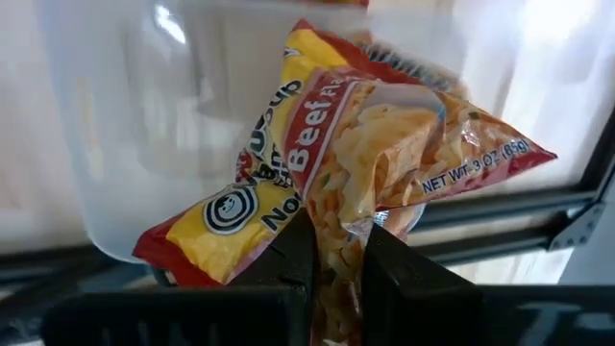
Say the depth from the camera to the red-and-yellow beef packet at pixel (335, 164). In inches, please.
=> 3.4 inches
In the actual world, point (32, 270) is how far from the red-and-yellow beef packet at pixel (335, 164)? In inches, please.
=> 10.0 inches
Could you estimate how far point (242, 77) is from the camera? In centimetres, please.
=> 21.9 centimetres
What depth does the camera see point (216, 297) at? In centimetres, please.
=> 3.5 centimetres
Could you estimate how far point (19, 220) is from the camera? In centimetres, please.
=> 22.3 centimetres
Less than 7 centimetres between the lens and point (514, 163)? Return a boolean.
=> False
